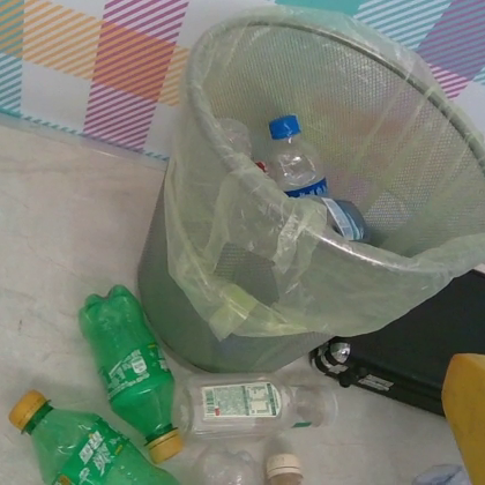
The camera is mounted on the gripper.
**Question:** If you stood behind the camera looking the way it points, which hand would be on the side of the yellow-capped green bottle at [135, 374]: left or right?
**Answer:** left

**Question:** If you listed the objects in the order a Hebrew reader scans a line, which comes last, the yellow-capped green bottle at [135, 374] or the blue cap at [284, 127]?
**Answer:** the yellow-capped green bottle

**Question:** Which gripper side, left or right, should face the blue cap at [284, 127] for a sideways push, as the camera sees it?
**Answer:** right

